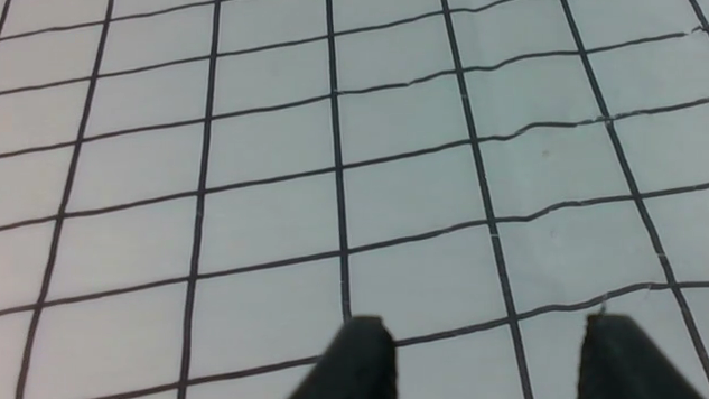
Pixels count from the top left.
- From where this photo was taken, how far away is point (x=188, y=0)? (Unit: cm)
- 44.4 cm.
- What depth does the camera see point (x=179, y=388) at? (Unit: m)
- 0.300 m.
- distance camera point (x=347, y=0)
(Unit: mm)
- 424 mm.
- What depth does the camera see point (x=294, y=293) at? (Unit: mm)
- 315 mm.
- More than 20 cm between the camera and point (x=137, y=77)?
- Yep.
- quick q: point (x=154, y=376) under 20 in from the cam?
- Yep.
